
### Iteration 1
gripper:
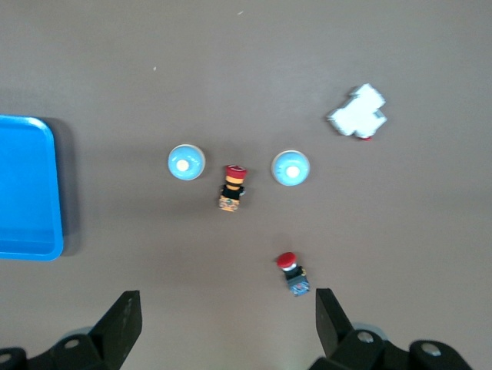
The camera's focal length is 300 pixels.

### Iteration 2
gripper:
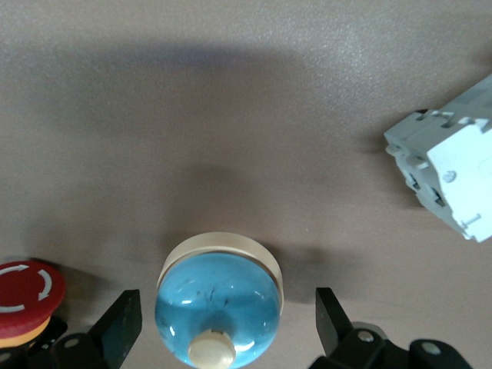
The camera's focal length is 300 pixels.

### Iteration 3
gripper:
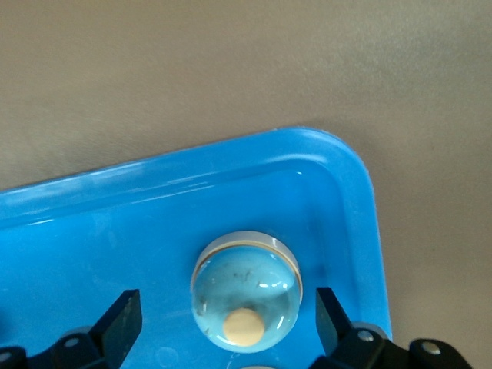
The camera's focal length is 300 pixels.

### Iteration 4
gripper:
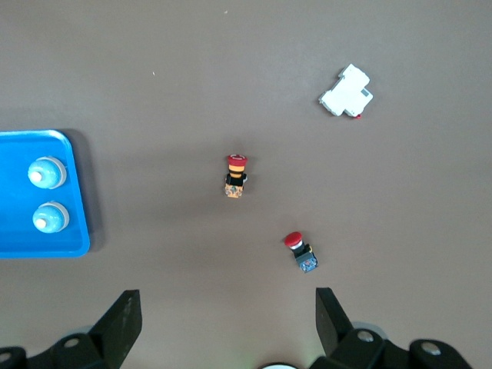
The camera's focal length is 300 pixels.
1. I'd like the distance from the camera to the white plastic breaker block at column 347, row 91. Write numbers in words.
fifty centimetres
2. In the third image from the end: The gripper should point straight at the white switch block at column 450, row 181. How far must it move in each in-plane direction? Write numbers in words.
right: eight centimetres / up: seven centimetres
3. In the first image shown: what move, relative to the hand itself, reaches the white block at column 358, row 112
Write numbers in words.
right: nineteen centimetres / up: fourteen centimetres / forward: thirty-three centimetres
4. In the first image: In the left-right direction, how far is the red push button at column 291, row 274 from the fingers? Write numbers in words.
right: ten centimetres
